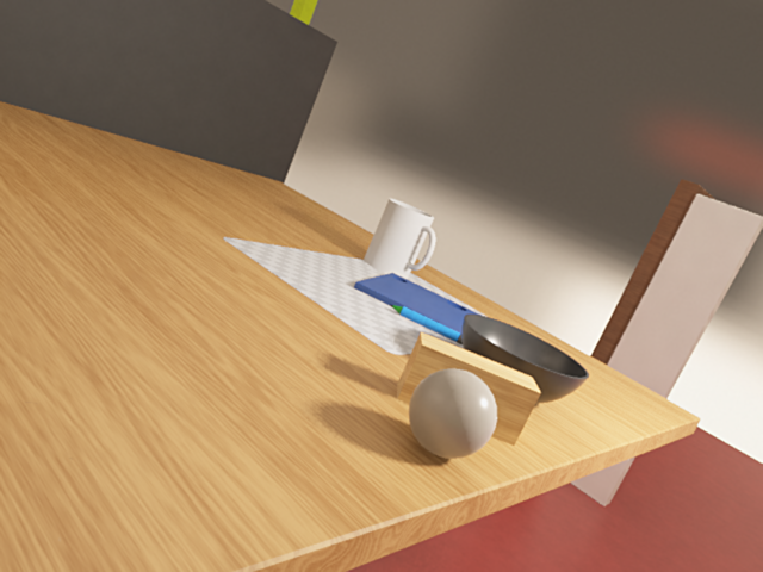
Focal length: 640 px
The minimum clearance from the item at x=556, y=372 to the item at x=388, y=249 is 28.8 cm.
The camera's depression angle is 12°.
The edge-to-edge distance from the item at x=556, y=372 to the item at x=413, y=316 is 4.7 cm.
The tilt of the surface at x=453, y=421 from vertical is 11°.
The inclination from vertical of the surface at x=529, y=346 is 19°.
